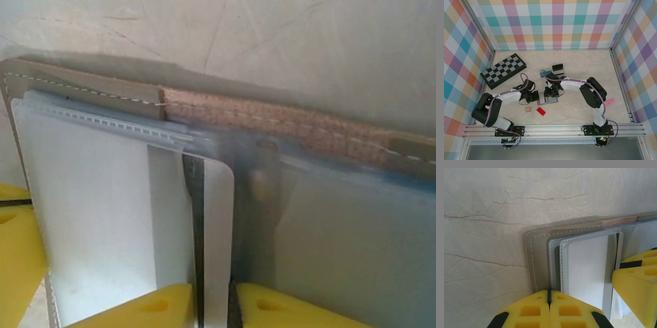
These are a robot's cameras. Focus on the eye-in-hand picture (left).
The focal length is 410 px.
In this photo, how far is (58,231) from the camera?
112mm

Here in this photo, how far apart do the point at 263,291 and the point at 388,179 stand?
0.033 m

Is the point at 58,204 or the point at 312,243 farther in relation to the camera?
the point at 58,204

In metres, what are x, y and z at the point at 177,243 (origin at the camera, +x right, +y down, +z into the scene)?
(-0.009, 0.017, 0.092)

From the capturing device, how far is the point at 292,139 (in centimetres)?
7.7

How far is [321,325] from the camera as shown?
0.071 metres

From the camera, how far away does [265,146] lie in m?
0.078

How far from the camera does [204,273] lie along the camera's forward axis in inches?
3.56

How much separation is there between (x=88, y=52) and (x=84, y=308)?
0.243 feet

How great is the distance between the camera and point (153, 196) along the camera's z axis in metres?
0.090

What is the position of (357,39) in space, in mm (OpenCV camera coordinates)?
(22, -19, 64)

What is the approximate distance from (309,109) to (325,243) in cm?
2.5

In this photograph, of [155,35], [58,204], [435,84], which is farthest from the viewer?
[58,204]

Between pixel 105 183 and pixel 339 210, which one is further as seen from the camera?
pixel 105 183

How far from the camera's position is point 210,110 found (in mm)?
83

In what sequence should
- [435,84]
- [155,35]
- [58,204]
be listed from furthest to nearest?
1. [58,204]
2. [155,35]
3. [435,84]

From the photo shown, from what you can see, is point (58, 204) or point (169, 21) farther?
point (58, 204)

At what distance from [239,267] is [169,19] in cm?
5.4

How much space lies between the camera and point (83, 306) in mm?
121

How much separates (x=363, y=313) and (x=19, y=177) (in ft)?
0.363

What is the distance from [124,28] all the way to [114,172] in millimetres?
32

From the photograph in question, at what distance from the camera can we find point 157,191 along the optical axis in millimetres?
89

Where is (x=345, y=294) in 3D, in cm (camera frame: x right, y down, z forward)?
(2.4, 2.5, 8.1)
